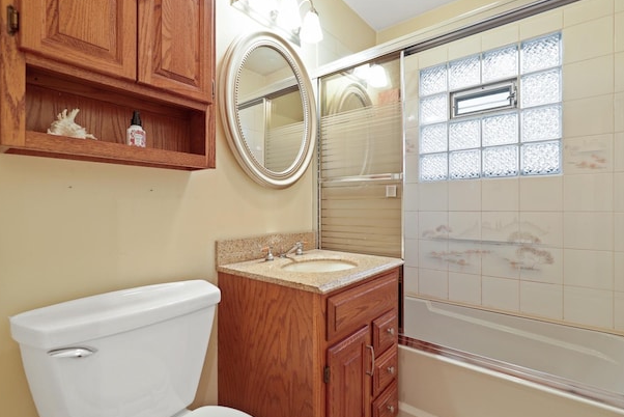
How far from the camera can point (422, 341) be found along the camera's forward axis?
1448 millimetres

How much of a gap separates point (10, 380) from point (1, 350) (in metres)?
0.09

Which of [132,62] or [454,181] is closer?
[132,62]

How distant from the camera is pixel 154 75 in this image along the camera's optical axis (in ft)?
3.00

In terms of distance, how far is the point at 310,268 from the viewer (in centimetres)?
149

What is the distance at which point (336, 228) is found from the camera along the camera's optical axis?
1.84m

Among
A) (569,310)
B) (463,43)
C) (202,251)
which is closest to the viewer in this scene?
(202,251)

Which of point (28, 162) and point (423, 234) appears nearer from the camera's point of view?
point (28, 162)

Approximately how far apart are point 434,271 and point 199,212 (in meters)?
1.82

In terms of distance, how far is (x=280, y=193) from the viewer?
5.30 feet

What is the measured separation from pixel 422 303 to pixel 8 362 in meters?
2.18

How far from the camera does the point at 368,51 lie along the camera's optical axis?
5.48 ft

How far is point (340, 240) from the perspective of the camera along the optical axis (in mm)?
1824

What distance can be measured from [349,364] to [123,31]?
1.30 meters

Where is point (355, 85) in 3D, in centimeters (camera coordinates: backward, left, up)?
(-179, -26, 75)

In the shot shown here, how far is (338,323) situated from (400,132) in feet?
3.53

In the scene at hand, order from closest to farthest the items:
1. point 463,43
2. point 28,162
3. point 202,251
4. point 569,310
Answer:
point 28,162, point 202,251, point 569,310, point 463,43

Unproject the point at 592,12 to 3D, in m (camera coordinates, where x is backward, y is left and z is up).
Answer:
(-1.70, -1.64, 1.14)

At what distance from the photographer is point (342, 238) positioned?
182cm

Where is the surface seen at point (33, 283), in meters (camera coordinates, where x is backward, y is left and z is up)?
(-0.86, 0.80, -0.21)

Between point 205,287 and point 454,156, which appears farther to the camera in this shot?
point 454,156

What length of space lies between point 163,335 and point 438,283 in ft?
6.49

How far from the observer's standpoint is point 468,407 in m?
1.27
